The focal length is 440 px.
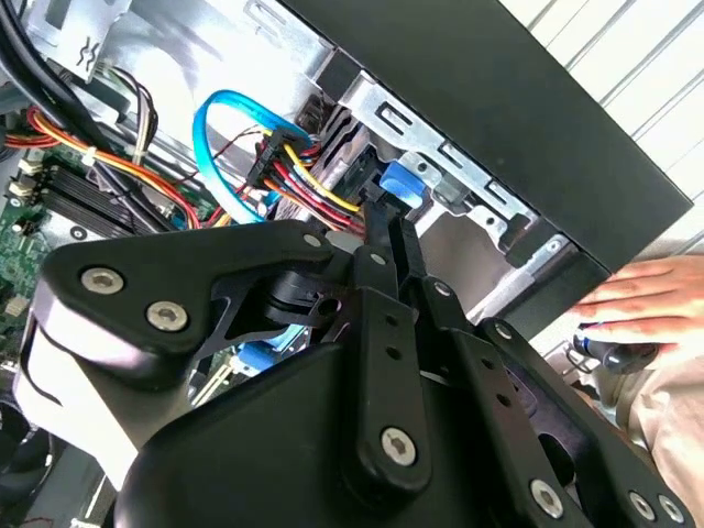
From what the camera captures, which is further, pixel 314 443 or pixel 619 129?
pixel 619 129

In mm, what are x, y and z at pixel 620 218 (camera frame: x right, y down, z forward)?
(94, -15, 151)

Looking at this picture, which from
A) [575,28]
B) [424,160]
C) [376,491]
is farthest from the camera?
[575,28]

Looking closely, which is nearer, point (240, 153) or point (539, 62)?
point (539, 62)

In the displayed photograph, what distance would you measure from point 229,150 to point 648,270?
34.5 cm

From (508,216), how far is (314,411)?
0.112 m

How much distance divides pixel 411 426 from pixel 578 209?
0.114m

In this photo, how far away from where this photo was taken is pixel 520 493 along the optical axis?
0.064m

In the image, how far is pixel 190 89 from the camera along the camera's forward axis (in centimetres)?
28.7

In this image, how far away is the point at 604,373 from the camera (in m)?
0.459

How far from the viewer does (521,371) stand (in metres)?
0.107

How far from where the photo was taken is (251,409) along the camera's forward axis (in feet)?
0.217

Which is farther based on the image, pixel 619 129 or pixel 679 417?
pixel 679 417

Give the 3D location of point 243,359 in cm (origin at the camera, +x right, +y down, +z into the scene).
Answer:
(-4.9, 4.4, 19.8)

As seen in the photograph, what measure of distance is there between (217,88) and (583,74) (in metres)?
0.245

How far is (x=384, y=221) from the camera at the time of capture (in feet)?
0.496

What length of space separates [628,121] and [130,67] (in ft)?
1.126

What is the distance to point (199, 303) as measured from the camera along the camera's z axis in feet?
0.252

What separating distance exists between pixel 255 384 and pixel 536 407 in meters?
0.070

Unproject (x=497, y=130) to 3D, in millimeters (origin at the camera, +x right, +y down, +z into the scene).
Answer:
(45, -41, 134)

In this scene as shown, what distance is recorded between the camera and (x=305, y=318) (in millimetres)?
114

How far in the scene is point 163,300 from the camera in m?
0.073

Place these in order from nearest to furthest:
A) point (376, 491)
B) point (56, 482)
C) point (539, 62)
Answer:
point (376, 491), point (539, 62), point (56, 482)
